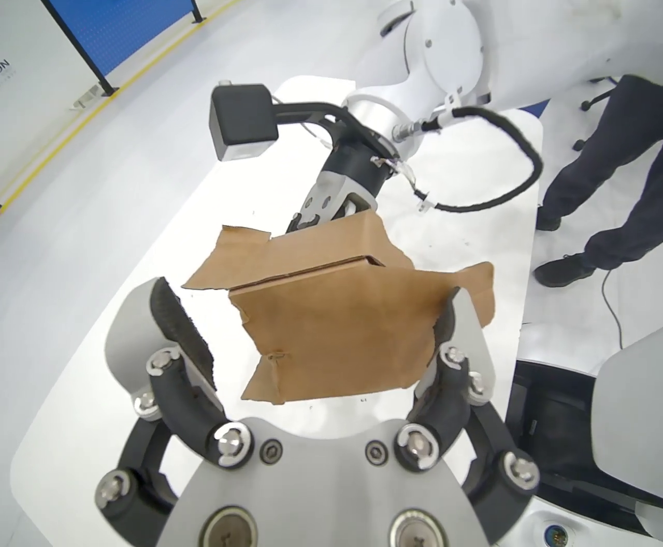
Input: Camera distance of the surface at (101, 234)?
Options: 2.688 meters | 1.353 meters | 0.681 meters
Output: 1.353 meters
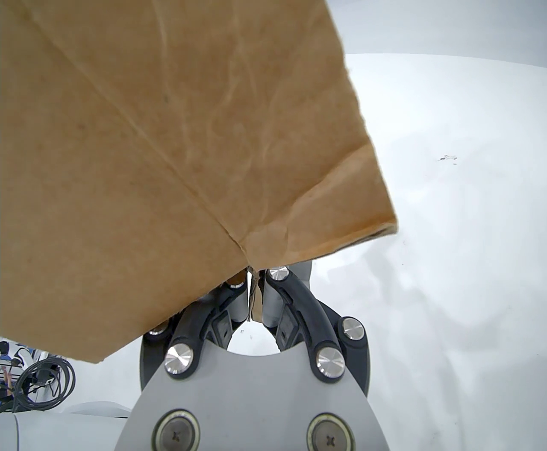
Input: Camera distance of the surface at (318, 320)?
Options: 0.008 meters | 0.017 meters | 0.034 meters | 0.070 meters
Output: 0.070 meters
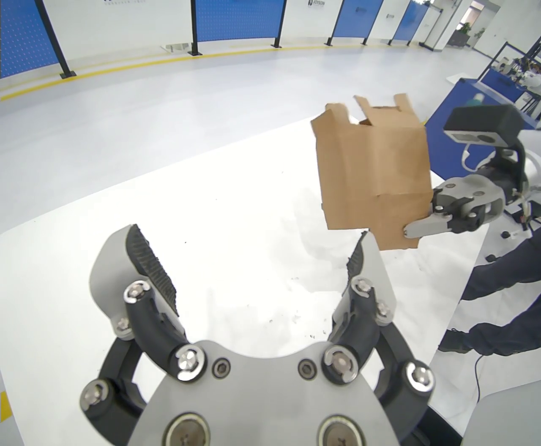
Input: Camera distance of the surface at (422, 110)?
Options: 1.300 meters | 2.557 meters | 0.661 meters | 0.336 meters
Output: 2.557 meters
